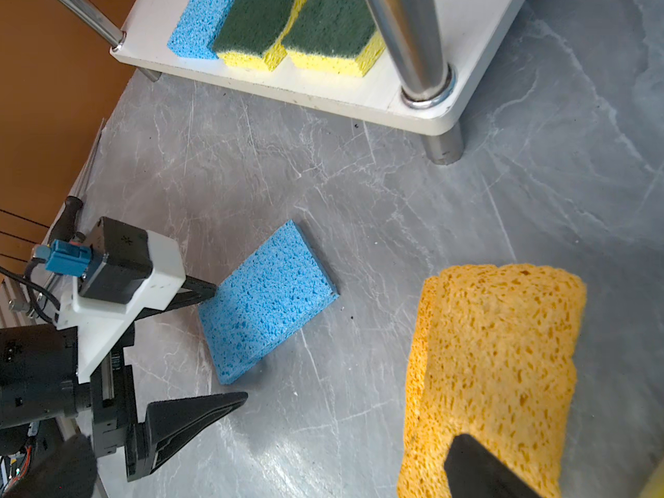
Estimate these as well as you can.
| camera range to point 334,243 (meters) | 0.286 |
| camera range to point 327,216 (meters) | 0.297 |
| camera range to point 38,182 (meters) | 0.538 |
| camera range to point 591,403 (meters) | 0.198 |
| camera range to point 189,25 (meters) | 0.335 |
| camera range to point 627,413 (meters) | 0.192 |
